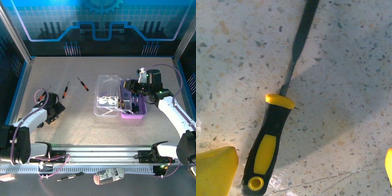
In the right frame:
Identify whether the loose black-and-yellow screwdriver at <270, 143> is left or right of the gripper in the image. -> left
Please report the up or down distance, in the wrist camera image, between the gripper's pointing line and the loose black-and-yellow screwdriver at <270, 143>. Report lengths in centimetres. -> 0.9 up
